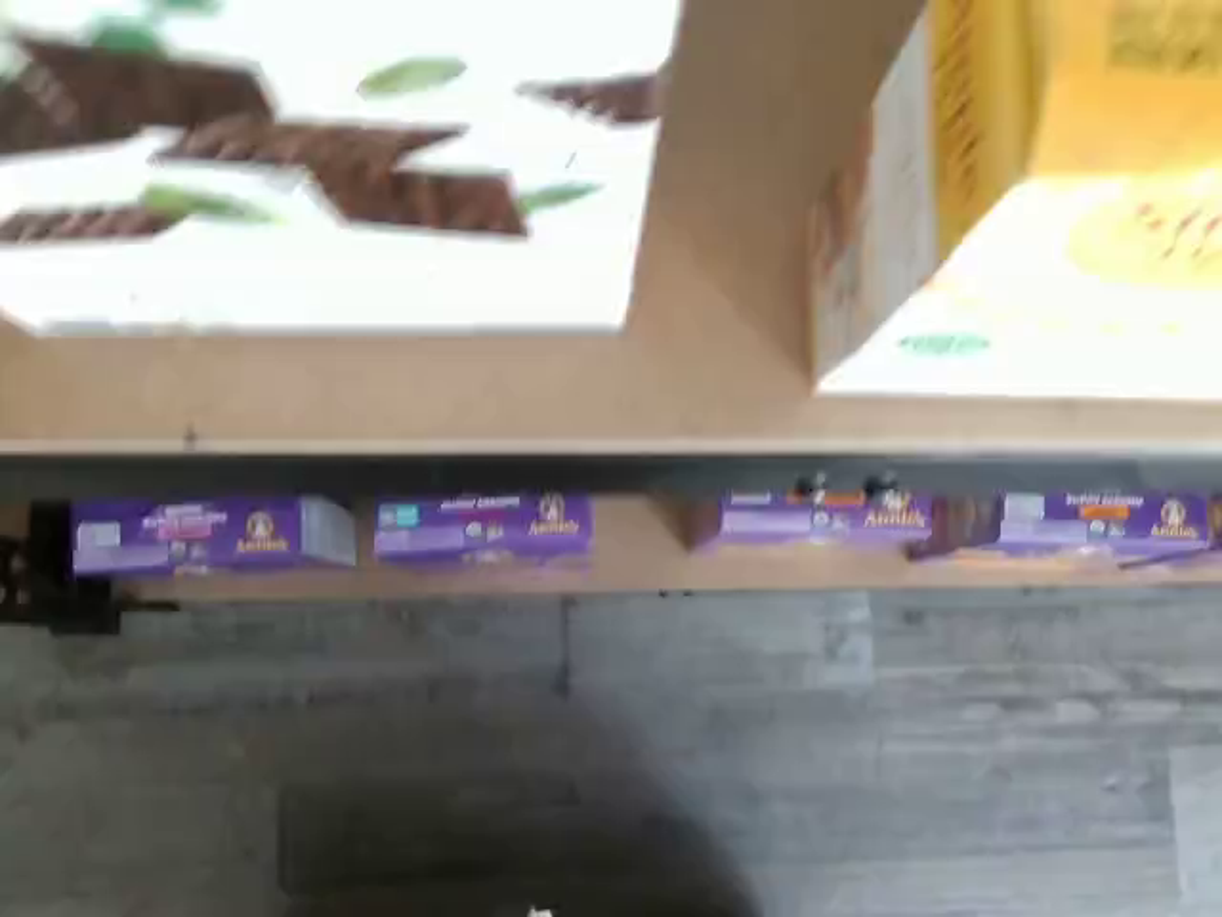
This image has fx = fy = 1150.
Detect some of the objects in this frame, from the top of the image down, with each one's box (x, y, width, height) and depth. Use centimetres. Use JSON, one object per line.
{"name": "yellow and white box", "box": [811, 0, 411, 399], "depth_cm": 16.4}
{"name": "white box", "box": [0, 0, 680, 334], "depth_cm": 18.4}
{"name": "purple box", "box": [695, 491, 239, 55], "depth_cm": 75.1}
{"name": "purple box", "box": [374, 493, 220, 71], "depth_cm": 73.7}
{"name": "purple box", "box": [976, 493, 235, 69], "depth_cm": 75.5}
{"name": "purple box", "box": [73, 497, 282, 78], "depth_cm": 72.9}

